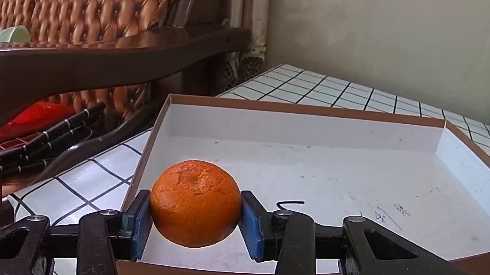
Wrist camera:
| width of the small orange at pixel x=195, y=199 | 0.037m |
